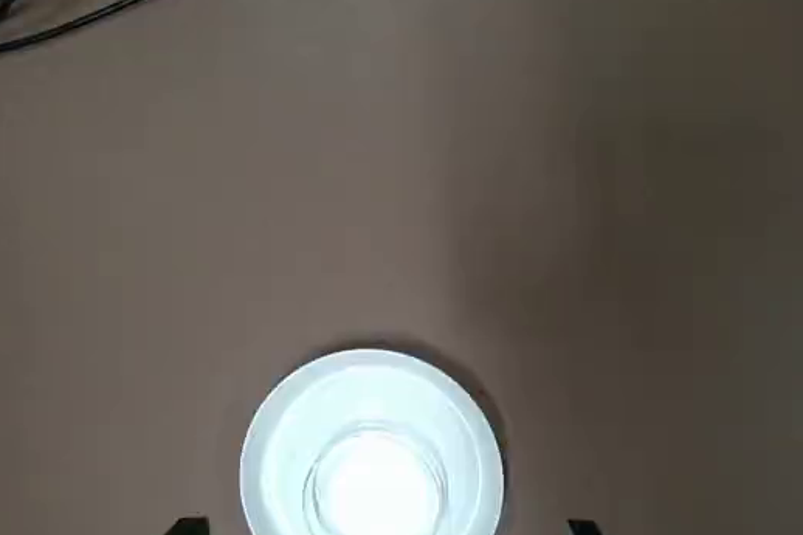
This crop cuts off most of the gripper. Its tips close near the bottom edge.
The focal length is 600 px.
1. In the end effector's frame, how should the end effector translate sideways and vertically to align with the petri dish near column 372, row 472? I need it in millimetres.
32 mm left; 83 mm down
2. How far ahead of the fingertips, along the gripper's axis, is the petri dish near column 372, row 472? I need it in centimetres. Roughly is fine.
Approximately 27 cm
